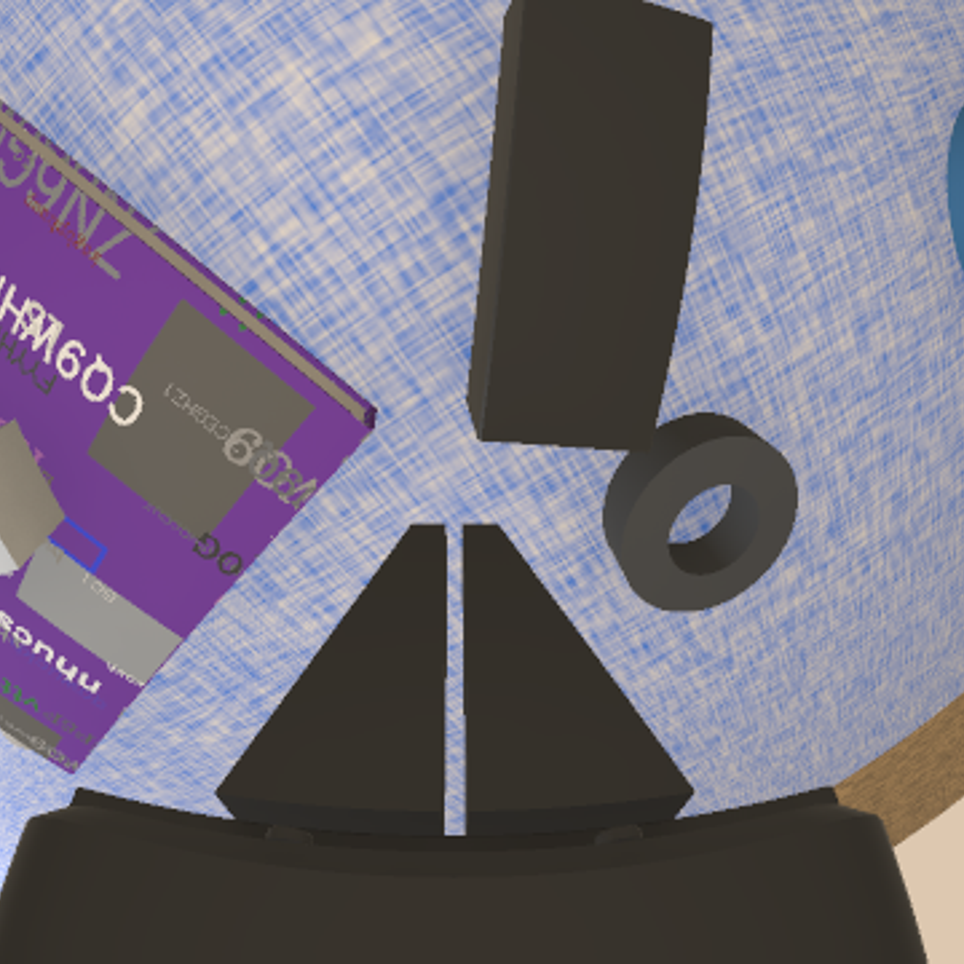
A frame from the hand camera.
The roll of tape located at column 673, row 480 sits 7.3 centimetres from the gripper's fingertips.
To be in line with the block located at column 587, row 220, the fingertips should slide 2.7 centimetres right.
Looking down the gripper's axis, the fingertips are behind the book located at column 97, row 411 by 3.4 centimetres.
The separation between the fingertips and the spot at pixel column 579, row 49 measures 10.7 centimetres.
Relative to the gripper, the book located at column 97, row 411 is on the left.
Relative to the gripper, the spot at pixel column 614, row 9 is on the right.
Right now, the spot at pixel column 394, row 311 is 6.8 centimetres from the gripper tips.
